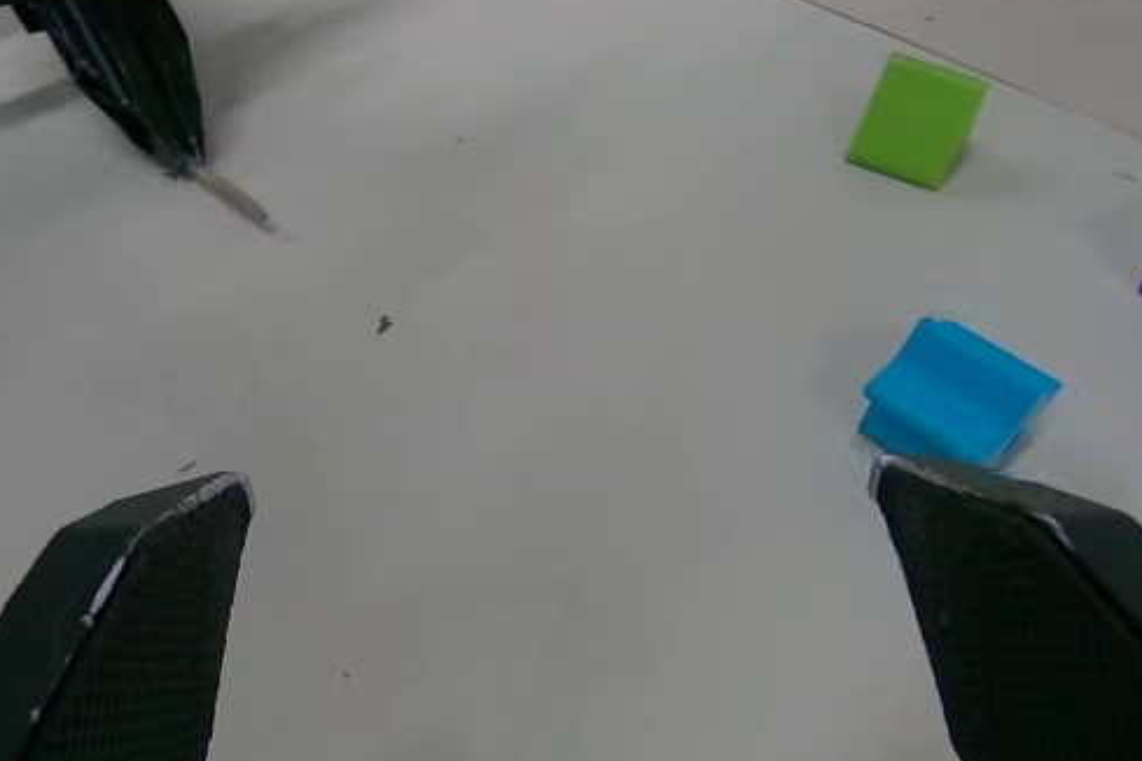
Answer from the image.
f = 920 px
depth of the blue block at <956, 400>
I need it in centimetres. approximately 19.6 cm
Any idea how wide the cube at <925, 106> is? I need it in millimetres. approximately 29 mm
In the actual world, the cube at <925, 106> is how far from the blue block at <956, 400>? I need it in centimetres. approximately 11.4 cm
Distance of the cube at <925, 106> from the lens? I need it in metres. approximately 0.264 m
